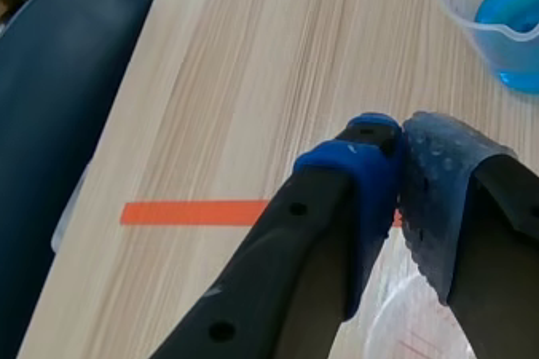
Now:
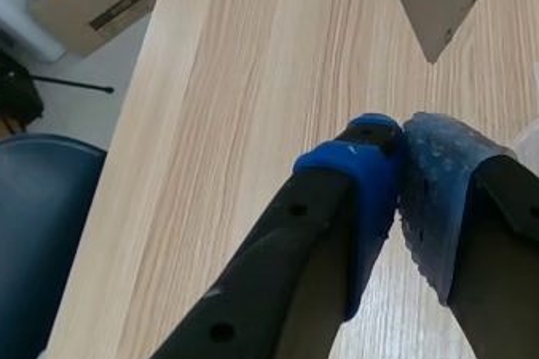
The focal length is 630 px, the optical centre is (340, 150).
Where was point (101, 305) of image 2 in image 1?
[144, 103]
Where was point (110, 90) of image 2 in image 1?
hidden
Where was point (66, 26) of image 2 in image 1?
out of view
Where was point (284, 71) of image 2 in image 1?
out of view
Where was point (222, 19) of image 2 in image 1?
out of view
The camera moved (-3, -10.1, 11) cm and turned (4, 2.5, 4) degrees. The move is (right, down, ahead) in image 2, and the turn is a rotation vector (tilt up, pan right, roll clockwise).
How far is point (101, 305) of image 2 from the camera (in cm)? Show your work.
Match in image 1: (144, 103)
Lens distortion: small
With the camera's turn undone = (144, 103) rotated by (-4, -2.5, -4) degrees = (113, 162)
Parallax in y = 162 - 305 = -143 px
Pixels from centre = 162 - 150 = 12 px
Depth = (focal length * move down - pixels from centre * move ahead) / parallax = (630 * (-10.1) - 12 * 11) / (-143) = (-6363 - 132) / (-143) = -6495 / (-143) = 45.4 cm
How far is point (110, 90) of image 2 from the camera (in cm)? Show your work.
Match in image 1: hidden, so can't triangulate
Depth: about 190.6 cm
